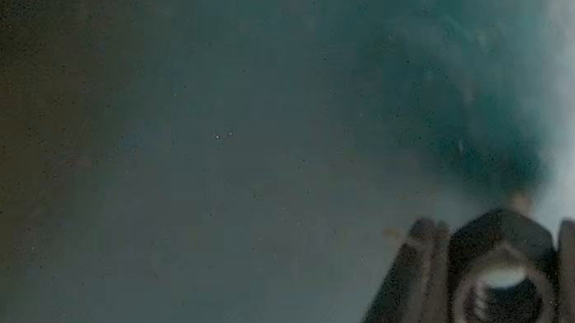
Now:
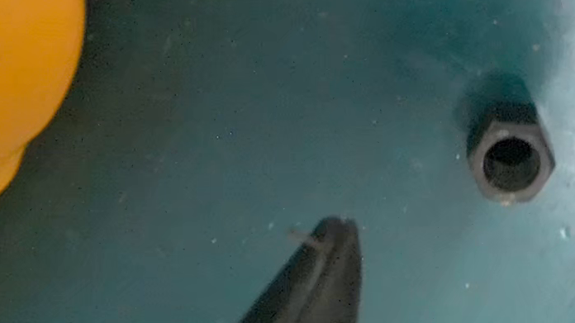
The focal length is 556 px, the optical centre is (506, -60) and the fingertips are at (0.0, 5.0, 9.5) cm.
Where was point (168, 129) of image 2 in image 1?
[90, 122]
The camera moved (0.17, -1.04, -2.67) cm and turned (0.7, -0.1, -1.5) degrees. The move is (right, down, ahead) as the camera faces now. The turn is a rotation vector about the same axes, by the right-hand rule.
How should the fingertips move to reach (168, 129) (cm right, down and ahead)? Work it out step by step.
Same point in image 1: (90, 122)
Lens distortion: small
With the camera's turn undone = (90, 122) rotated by (-0.7, 0.1, 1.5) degrees = (85, 118)
Disparity in x = 85 - 168 = -83 px
Pixels from centre = 85 - 506 = -421 px
Depth = (focal length · move right - pixels from centre · move ahead) / disparity = (556 · 0.17 - (-421) · (-2.67)) / (-83) = (94.52 - 1124.07) / (-83) = -1029.55 / (-83) = 12.4 cm
Right of the camera ≈ -7.5 cm
Down from the camera ≈ 3.9 cm
From the fingertips = (right, down, depth) - fingertips = (-7.5, 3.9, 12.4) - (0.0, 5.0, 9.5) = (-7.5, -1.1, 2.9) cm
Is that point where the fingertips would close? no
